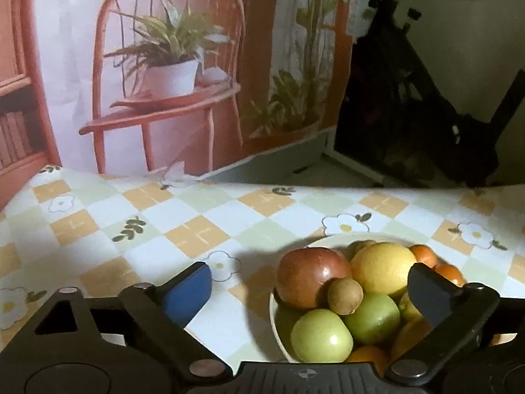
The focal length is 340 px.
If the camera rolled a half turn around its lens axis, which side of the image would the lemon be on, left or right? left
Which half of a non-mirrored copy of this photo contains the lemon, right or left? right
